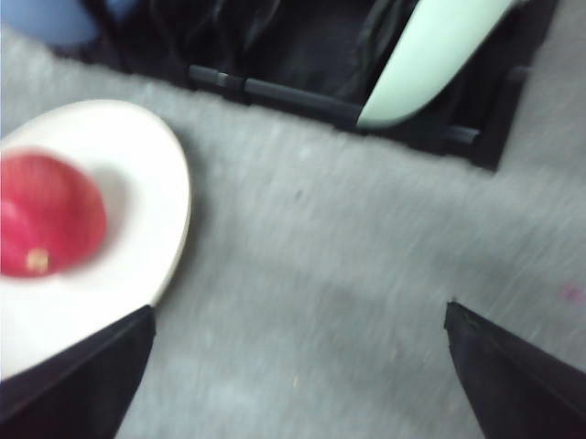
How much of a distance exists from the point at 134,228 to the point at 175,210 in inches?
1.49

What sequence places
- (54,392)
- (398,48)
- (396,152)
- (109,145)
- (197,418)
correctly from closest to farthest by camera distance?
(54,392) → (398,48) → (197,418) → (396,152) → (109,145)

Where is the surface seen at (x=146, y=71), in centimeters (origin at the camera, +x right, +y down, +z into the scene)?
(-12.4, -11.8, 33.4)

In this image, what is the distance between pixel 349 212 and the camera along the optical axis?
250 millimetres

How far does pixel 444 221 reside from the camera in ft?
0.765

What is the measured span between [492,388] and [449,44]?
11.0cm

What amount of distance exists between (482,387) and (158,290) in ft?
0.610

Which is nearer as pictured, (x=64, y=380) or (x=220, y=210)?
(x=64, y=380)

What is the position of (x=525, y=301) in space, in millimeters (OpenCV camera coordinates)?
(111, 41, 206)

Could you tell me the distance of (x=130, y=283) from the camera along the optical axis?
262mm

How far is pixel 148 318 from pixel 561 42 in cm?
29.2

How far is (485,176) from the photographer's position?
238mm

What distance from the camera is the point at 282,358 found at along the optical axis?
0.223 m

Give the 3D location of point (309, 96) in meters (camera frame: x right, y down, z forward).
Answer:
(0.005, -0.079, 0.269)

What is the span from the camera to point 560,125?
241mm

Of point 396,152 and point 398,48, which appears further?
point 396,152

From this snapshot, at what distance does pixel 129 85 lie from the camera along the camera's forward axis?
1.142 ft

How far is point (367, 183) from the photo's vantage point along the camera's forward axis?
0.255 m

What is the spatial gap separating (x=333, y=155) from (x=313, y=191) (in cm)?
2.9

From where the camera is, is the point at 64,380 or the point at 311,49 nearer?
the point at 64,380

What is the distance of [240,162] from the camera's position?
28.7 cm

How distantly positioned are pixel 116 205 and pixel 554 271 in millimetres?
277

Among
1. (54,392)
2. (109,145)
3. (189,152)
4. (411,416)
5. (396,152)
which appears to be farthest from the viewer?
(109,145)
